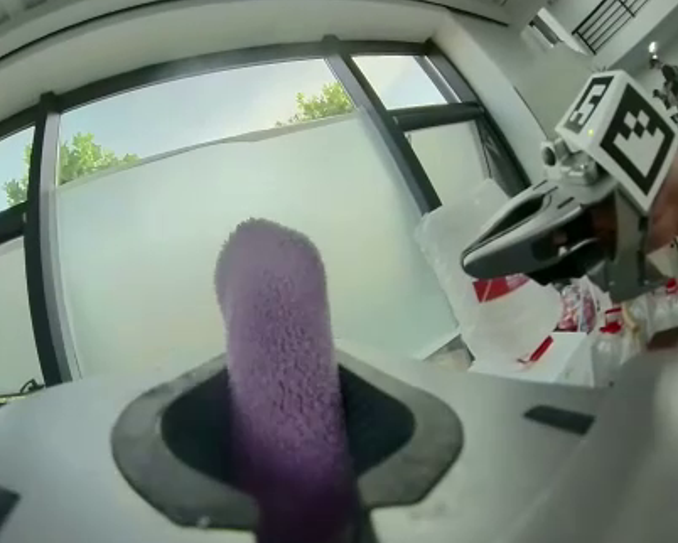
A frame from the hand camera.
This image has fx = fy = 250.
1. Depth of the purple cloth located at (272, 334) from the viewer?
Around 7.8 centimeters.
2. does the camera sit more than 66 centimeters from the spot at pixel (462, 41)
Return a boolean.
True
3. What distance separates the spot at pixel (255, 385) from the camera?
Approximately 7.4 centimeters.
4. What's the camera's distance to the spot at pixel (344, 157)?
Looks like 115.3 centimeters.
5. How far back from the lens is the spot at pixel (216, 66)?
Looks like 94.8 centimeters.
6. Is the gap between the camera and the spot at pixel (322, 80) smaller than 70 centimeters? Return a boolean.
False
